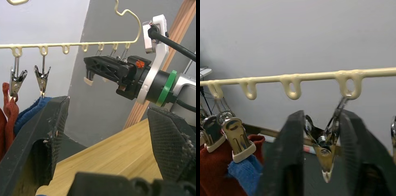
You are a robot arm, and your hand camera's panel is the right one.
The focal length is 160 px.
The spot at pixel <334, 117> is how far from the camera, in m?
It's 0.105 m away.

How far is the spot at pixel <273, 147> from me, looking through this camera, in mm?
The camera is 73 mm from the spot at pixel <273, 147>.

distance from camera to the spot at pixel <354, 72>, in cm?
Looks like 10.4 cm.

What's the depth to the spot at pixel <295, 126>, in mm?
Close to 83 mm.

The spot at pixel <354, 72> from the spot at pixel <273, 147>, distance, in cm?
Looks like 7.0 cm.

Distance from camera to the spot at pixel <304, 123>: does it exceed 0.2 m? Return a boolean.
False

